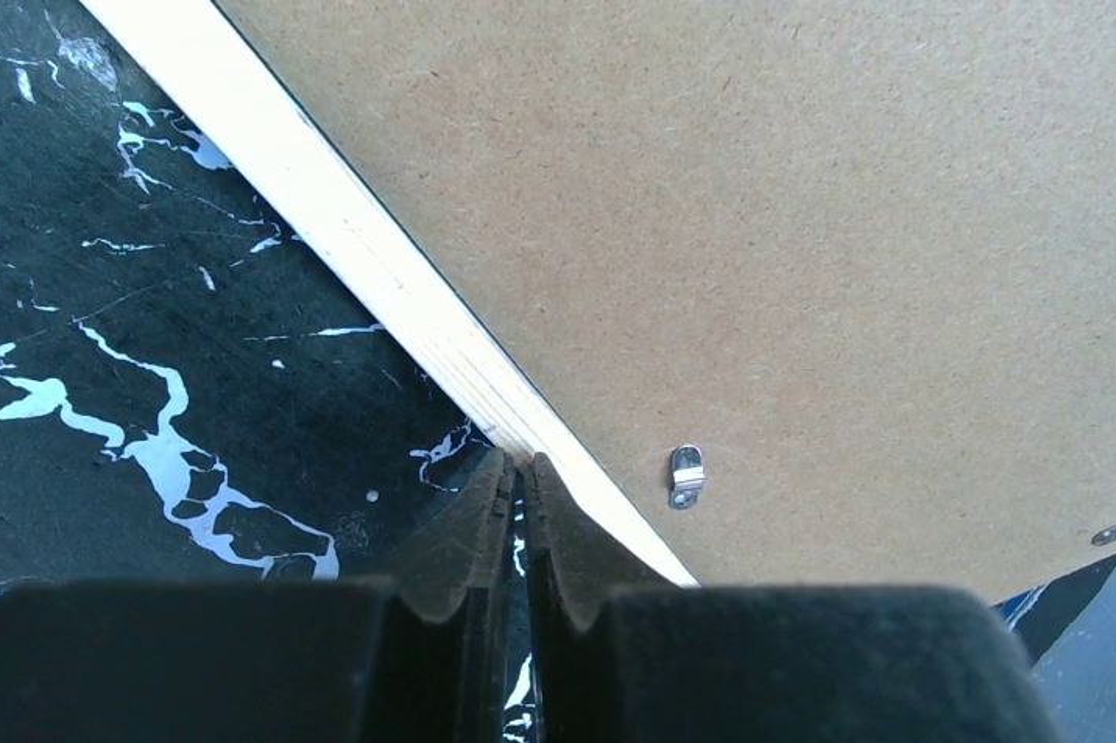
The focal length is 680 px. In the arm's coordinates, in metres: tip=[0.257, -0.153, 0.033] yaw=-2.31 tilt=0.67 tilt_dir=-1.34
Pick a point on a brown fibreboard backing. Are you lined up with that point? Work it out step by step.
Brown fibreboard backing: pixel (808, 226)
Where the gripper would land, going straight down: (484, 427)
Error right in the picture ≈ 0.079 m
Error up in the picture ≈ 0.048 m
Picture right, in the arm's axes = (cos(yaw), sin(yaw)) = (cos(-2.31), sin(-2.31)) = (-0.674, -0.739)
Picture up, in the arm's axes = (-sin(yaw), cos(yaw)) = (0.739, -0.674)
Move = error right · picture right + error up · picture up = 0.079 · (-0.674, -0.739) + 0.048 · (0.739, -0.674) = (-0.018, -0.091) m
Target = tip + move = (0.257, -0.153) + (-0.018, -0.091) = (0.239, -0.244) m
Length of the move = √((-0.018)² + (-0.091)²) = 0.093 m
Lined up (within 0.02 m)? 0.093 ≥ 0.02, so no
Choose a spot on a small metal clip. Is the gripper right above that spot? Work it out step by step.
Small metal clip: pixel (688, 460)
Where the gripper would land, going straight down: (484, 427)
Error right in the picture ≈ 0.059 m
Error up in the picture ≈ -0.018 m
Picture right, in the arm's axes = (cos(yaw), sin(yaw)) = (cos(-2.31), sin(-2.31)) = (-0.674, -0.739)
Picture up, in the arm's axes = (-sin(yaw), cos(yaw)) = (0.739, -0.674)
Move = error right · picture right + error up · picture up = 0.059 · (-0.674, -0.739) + (-0.018) · (0.739, -0.674) = (-0.053, -0.031) m
Target = tip + move = (0.257, -0.153) + (-0.053, -0.031) = (0.204, -0.184) m
Length of the move = √((-0.053)² + (-0.031)²) = 0.061 m
Lined up (within 0.02 m)? 0.061 ≥ 0.02, so no
